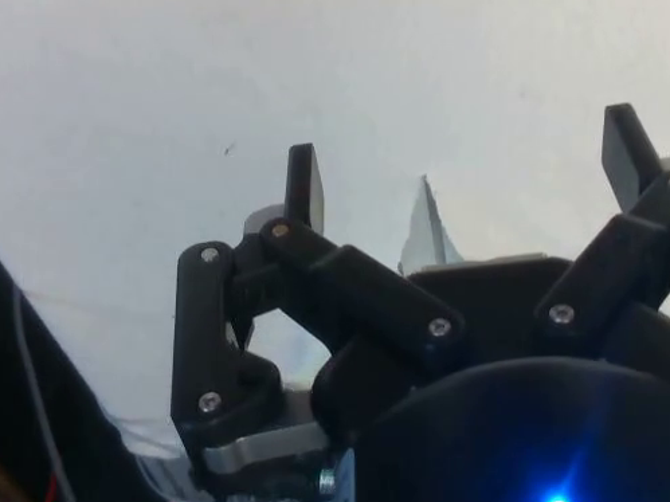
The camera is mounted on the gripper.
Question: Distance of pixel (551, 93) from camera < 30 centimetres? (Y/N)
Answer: N

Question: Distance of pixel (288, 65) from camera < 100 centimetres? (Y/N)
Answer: Y

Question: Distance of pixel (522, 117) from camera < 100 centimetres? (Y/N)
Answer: Y

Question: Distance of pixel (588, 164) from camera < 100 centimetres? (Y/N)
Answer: Y

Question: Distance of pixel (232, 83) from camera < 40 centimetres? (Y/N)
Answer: N

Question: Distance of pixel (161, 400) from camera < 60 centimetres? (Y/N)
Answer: N

